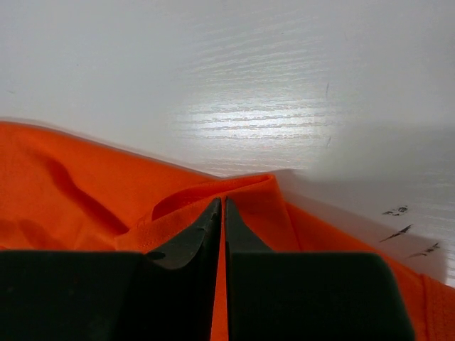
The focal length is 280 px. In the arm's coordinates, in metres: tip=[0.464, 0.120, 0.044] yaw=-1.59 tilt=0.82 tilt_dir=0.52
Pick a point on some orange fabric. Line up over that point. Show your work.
Orange fabric: pixel (75, 193)
Going straight down, the gripper lands at: (235, 197)
Gap right in the picture ~ -0.158 m
Gap up in the picture ~ -0.020 m
Picture right, in the arm's axes = (cos(yaw), sin(yaw)) = (cos(-1.59), sin(-1.59)) = (-0.019, -1.000)
Picture up, in the arm's axes = (-sin(yaw), cos(yaw)) = (1.000, -0.019)
Move = gap right * picture right + gap up * picture up = -0.158 * (-0.019, -1.000) + (-0.020) * (1.000, -0.019) = (-0.017, 0.158) m
New position = tip + move = (0.464, 0.120) + (-0.017, 0.158) = (0.447, 0.278) m
Length of the move = sqrt((-0.017)**2 + 0.158**2) = 0.159 m
Lined up already (within 0.02 m)? 0.159 >= 0.02, so no
